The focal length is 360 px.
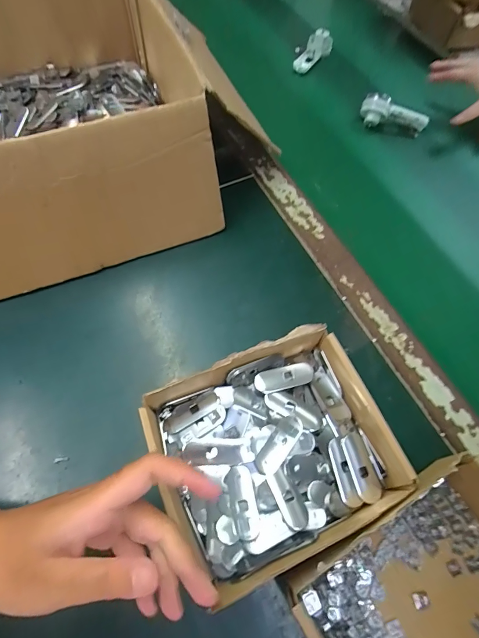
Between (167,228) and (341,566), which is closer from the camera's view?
(341,566)

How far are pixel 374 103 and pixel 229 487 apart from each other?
0.513 meters

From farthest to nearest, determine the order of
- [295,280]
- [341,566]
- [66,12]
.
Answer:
[66,12] > [295,280] > [341,566]

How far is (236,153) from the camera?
46.4 centimetres

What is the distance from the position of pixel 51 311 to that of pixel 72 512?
22.6 centimetres

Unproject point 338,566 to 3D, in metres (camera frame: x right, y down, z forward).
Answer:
(0.073, 0.183, 0.268)

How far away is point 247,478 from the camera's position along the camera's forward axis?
0.280m

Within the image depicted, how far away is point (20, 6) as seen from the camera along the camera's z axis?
41.9cm

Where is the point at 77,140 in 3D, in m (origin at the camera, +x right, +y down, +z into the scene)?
(-0.130, -0.143, 0.291)

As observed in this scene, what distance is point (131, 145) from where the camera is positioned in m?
0.313

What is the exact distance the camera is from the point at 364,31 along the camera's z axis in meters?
0.747

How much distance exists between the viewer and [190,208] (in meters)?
0.372

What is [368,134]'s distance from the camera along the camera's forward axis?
0.528m

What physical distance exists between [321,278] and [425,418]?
0.551ft

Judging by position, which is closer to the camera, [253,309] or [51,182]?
[51,182]

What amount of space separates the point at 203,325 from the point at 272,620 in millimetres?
243

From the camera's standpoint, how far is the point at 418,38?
2.132ft

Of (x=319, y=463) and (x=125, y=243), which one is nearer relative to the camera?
(x=319, y=463)

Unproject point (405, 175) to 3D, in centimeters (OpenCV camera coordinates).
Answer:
(25.1, -21.6, 54.6)

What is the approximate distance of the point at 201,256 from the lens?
0.396 metres

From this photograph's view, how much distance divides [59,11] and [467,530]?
687mm

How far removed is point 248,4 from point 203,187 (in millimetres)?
688

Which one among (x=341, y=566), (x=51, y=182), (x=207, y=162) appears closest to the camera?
(x=341, y=566)
